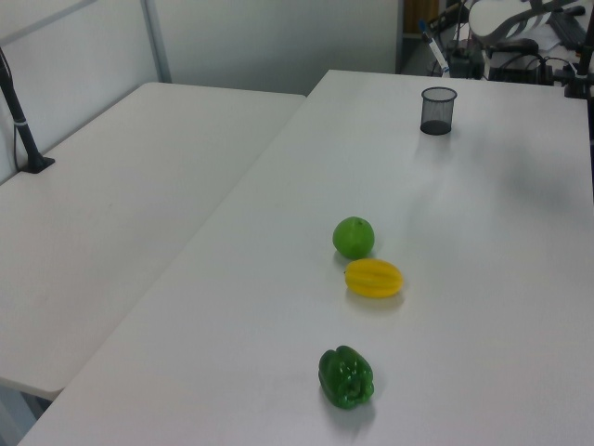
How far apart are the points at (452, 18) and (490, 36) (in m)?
0.203
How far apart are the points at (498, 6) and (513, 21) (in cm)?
4.1
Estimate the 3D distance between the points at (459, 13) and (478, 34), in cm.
16.9
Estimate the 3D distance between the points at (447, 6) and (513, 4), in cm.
25.5
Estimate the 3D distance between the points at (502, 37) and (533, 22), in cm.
7.8
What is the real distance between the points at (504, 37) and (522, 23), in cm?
4.1
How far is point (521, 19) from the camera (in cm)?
104.3
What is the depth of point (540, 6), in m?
1.005
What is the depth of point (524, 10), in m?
1.030
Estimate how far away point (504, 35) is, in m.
1.099
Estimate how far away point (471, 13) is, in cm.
111.2
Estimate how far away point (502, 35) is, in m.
1.095
